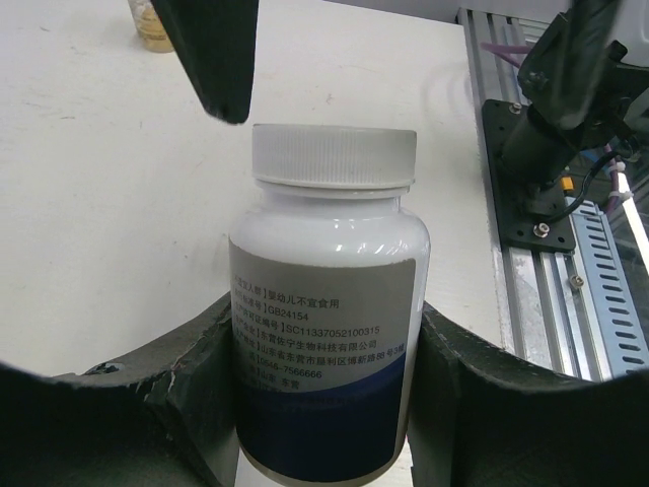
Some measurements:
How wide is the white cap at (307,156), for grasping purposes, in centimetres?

Probably around 1.2 cm.

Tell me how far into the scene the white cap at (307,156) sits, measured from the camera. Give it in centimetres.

Close to 8.2 cm.

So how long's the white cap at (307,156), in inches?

Maybe 1.4 in.

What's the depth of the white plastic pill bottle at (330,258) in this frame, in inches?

Depth: 3.2 in.

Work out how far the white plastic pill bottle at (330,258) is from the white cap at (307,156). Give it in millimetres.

About 21 mm apart.

